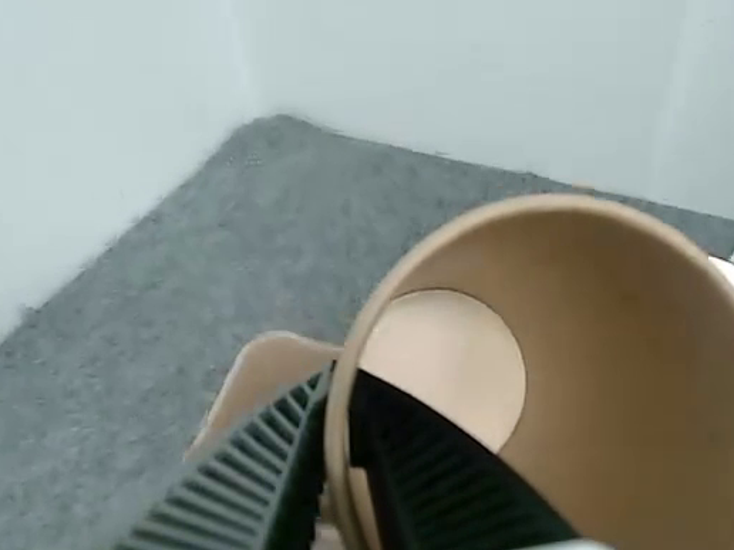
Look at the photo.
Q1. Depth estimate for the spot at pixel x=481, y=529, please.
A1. Around 8.5 cm.

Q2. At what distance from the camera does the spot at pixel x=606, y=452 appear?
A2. Around 15.6 cm.

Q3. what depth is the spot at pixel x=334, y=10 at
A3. Estimated at 63.4 cm.

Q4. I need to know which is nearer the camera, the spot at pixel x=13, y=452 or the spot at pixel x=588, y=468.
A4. The spot at pixel x=588, y=468 sits closer.

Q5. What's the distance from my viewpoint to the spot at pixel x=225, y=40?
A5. Roughly 69.4 cm.

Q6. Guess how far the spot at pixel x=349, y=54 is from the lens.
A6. The depth is 66.4 cm.

